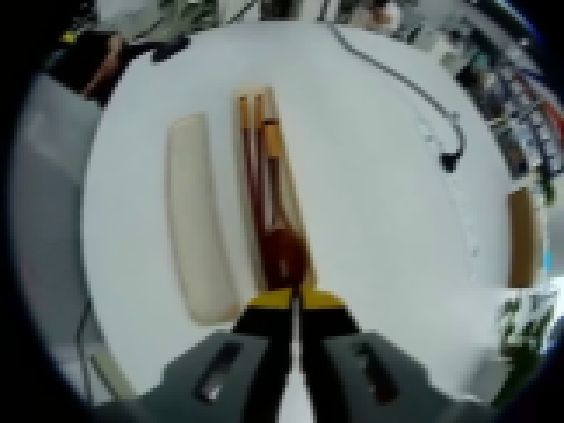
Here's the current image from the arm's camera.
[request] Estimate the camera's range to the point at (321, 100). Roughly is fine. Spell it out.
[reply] Two hundred thirty millimetres.
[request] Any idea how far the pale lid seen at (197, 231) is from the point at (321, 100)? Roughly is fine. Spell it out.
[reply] Two hundred twenty-seven millimetres.
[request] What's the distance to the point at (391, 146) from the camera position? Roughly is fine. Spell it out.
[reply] Two hundred twenty-four millimetres.
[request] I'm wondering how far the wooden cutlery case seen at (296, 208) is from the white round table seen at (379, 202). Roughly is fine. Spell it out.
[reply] Ninety-nine millimetres.
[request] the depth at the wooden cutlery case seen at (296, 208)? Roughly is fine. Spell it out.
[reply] One hundred seventy-two millimetres.
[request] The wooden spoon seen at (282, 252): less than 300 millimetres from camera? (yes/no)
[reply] Yes.
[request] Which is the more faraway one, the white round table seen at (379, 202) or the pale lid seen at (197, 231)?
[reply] The white round table.
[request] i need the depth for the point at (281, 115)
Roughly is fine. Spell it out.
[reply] Two hundred thirteen millimetres.
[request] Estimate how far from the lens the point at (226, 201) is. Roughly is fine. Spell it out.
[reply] One hundred seventy-six millimetres.
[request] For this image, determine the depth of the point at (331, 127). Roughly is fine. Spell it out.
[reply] Two hundred eighteen millimetres.
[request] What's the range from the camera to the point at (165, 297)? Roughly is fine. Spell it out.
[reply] One hundred forty millimetres.
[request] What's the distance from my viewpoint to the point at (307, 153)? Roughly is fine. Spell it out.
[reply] Two hundred one millimetres.
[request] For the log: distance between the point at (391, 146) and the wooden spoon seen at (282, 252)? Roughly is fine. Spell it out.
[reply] Two hundred four millimetres.
